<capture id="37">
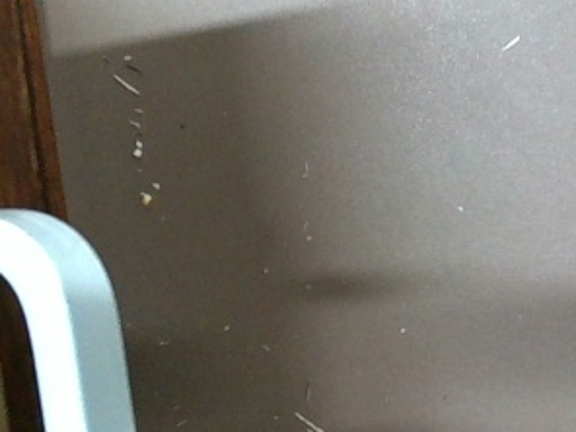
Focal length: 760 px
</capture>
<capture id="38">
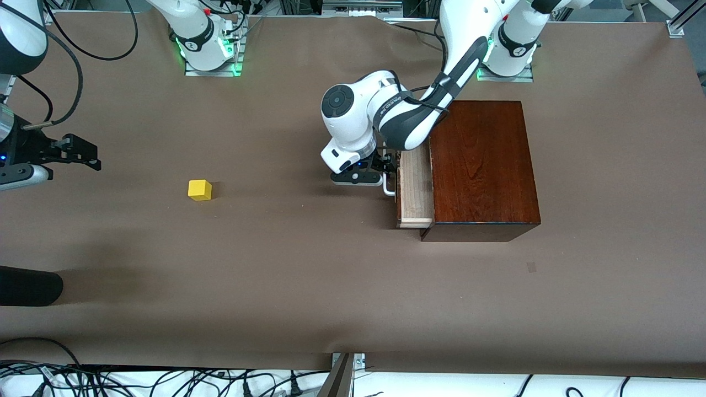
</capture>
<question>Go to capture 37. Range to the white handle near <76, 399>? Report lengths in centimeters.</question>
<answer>The depth is 12 cm.</answer>
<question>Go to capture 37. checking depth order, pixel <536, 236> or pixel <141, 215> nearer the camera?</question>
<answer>Going with pixel <536, 236>.</answer>
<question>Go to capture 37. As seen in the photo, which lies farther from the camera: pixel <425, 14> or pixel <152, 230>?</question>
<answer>It would be pixel <152, 230>.</answer>
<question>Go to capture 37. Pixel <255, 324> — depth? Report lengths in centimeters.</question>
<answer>28 cm from the camera.</answer>
